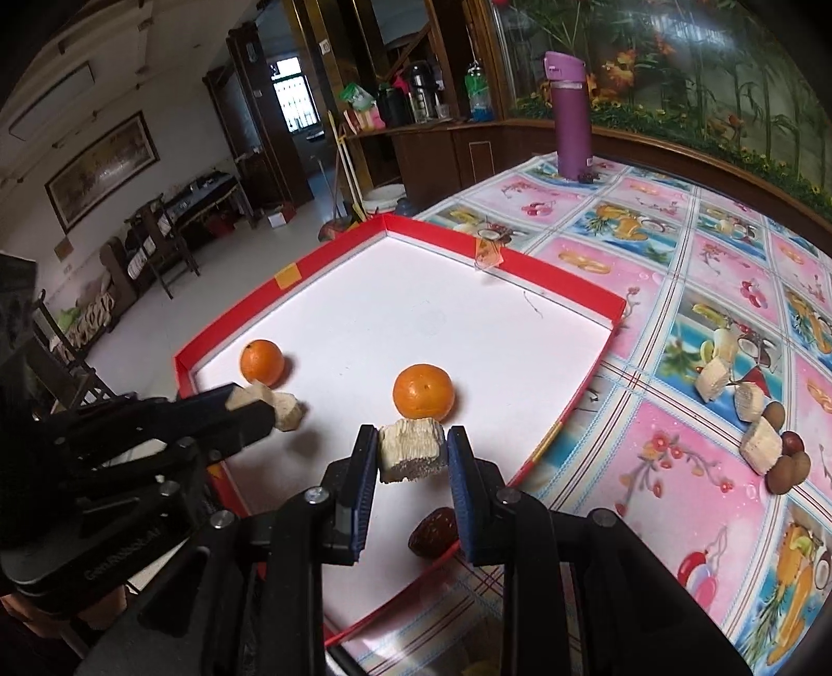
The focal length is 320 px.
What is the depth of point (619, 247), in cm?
26.7
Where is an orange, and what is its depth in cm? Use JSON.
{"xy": [423, 388], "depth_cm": 16.1}
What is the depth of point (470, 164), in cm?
129.9
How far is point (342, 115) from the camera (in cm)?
154.9
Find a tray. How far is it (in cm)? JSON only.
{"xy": [397, 294], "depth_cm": 26.4}
